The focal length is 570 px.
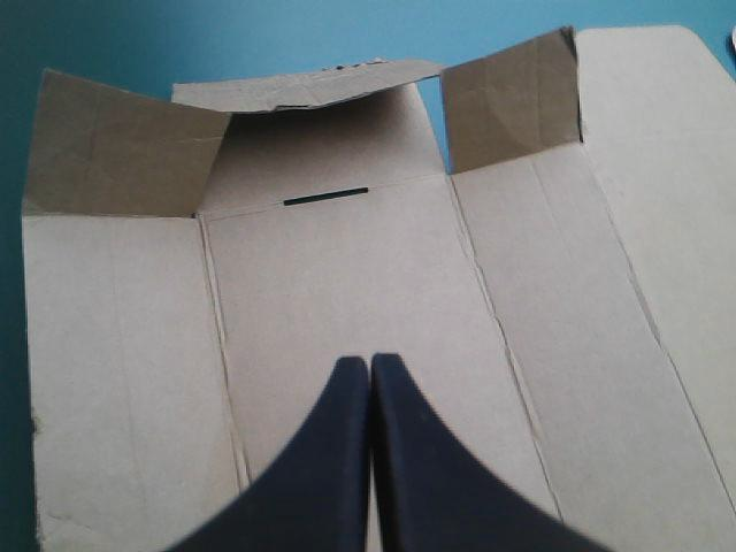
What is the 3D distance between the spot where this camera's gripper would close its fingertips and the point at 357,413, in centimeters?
2.9

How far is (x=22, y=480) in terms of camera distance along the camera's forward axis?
1.025ft

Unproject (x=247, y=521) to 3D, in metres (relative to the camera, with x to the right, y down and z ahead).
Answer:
(-0.013, 0.031, 0.064)

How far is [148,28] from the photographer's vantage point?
1.410 feet

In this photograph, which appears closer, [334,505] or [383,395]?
[334,505]

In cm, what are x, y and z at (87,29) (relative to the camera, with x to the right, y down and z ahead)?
(-20.3, -16.1, 42.4)

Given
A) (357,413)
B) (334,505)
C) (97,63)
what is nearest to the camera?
(334,505)

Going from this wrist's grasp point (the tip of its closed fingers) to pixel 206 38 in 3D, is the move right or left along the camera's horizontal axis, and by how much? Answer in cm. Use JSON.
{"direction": "left", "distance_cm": 12.0}

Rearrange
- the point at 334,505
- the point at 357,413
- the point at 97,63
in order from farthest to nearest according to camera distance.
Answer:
1. the point at 97,63
2. the point at 357,413
3. the point at 334,505

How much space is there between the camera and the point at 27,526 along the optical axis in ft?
0.999

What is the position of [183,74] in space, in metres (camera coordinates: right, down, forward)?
(-0.131, -0.127, 0.418)

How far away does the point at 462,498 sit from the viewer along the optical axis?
68mm

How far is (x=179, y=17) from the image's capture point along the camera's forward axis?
0.440 m

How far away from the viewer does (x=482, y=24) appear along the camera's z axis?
468 mm

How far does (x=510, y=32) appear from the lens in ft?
1.531

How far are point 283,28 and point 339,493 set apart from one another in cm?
43.1

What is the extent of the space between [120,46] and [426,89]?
0.746ft

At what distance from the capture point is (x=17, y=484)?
0.311 metres

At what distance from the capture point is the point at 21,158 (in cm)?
38.2

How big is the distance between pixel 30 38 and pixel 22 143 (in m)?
0.090

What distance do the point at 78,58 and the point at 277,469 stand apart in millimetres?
423

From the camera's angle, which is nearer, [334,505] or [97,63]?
[334,505]

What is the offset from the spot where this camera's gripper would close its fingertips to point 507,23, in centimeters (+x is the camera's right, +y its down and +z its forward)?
(11.7, -21.6, 35.0)

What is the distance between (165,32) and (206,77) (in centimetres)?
5.1

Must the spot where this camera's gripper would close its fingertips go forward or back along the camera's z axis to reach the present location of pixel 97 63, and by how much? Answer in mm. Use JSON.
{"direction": "forward", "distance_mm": 293}

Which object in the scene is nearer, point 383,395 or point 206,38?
point 383,395
